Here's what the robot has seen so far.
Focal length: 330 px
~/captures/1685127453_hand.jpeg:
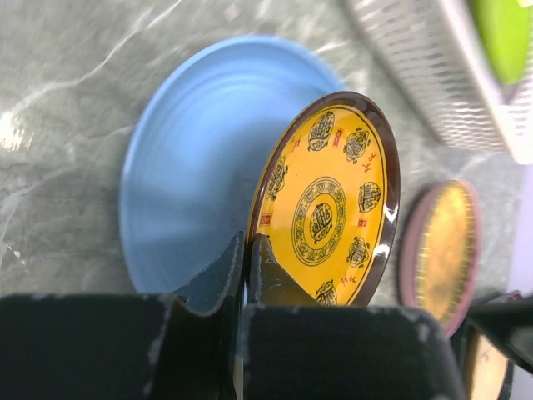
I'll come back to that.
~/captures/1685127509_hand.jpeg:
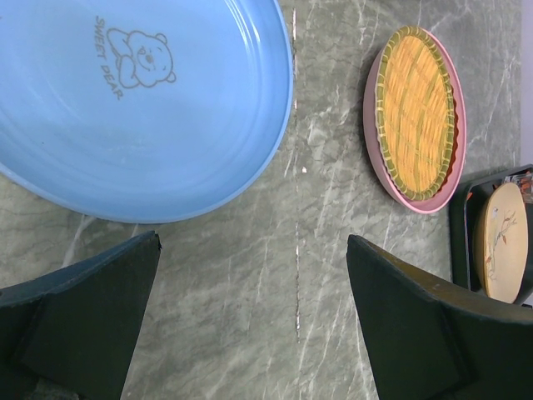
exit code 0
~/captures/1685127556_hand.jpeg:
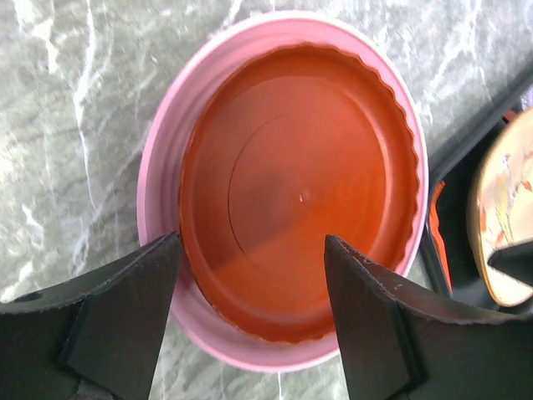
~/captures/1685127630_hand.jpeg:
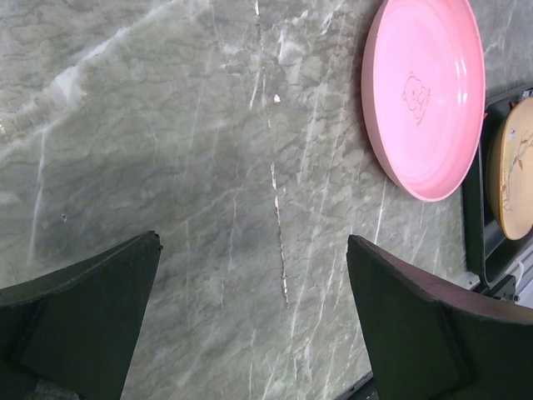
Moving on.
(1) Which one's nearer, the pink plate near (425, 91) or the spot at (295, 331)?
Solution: the spot at (295, 331)
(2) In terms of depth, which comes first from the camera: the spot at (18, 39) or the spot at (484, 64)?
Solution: the spot at (18, 39)
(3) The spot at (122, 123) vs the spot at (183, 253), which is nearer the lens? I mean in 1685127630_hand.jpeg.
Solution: the spot at (122, 123)
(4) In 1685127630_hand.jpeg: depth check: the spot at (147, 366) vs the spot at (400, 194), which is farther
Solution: the spot at (400, 194)
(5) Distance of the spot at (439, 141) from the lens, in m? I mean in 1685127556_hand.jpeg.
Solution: 0.287 meters
